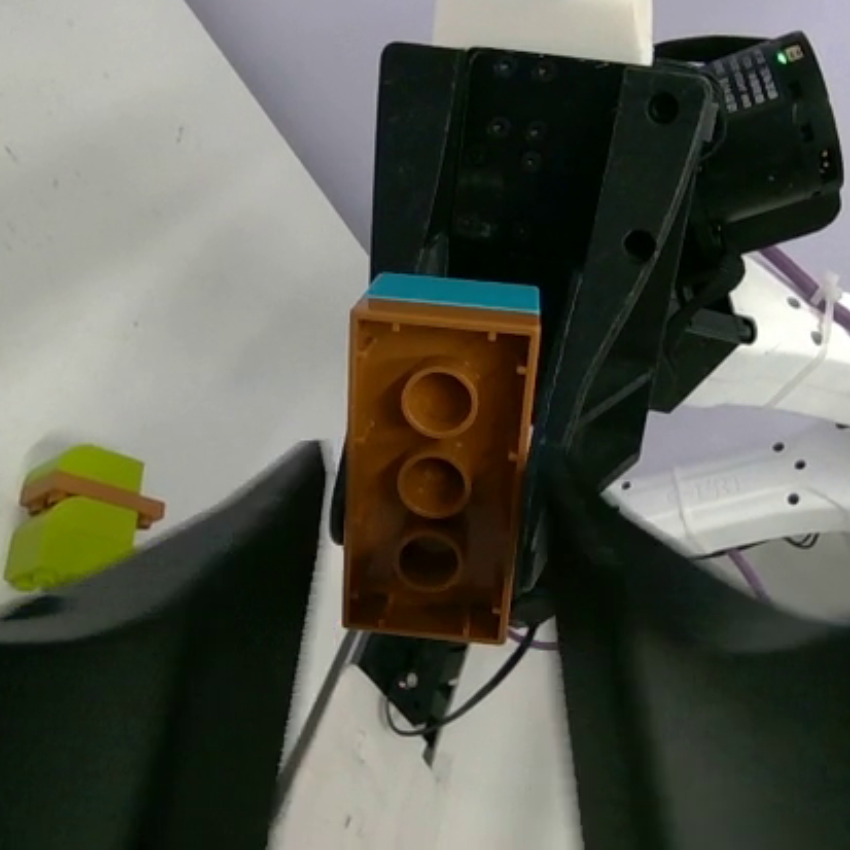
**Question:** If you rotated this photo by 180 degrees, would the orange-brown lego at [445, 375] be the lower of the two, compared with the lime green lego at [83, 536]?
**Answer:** yes

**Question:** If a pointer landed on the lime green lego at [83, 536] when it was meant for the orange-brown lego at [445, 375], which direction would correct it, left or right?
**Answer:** right

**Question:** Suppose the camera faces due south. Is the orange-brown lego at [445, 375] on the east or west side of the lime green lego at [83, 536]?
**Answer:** west

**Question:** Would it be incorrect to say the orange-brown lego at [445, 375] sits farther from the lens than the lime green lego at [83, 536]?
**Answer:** yes

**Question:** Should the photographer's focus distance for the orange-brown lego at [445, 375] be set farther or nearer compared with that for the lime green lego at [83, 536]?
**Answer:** nearer

